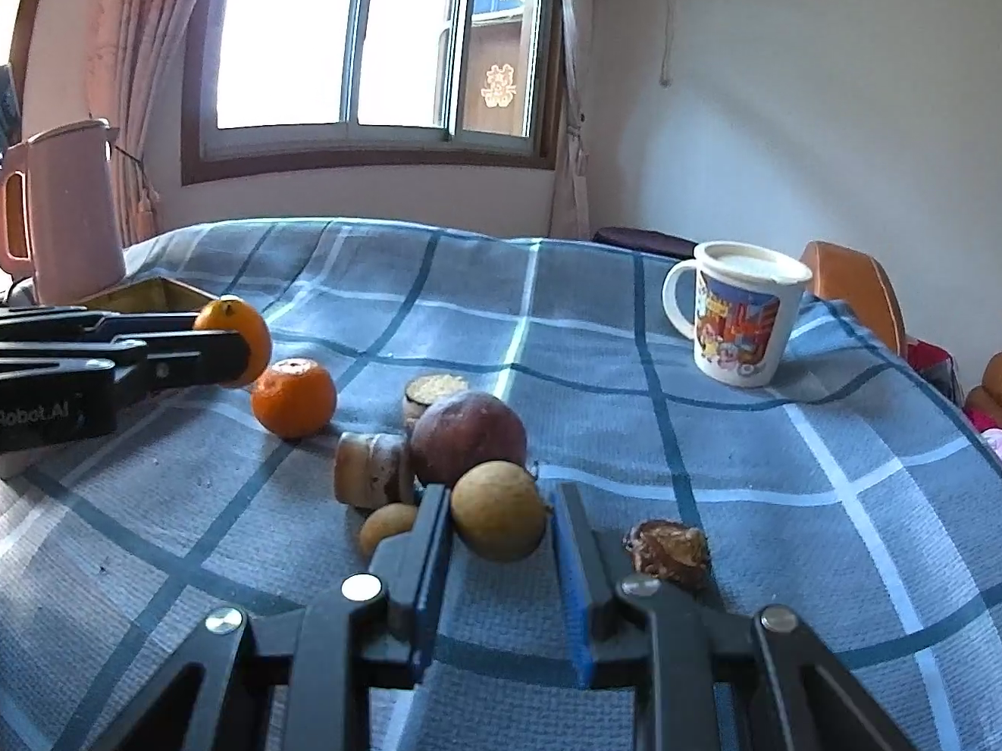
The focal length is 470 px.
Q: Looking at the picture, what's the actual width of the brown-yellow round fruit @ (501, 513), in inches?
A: 0.9 inches
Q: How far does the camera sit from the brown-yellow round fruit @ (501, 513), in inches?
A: 4.2 inches
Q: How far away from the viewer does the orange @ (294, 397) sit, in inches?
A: 8.7 inches
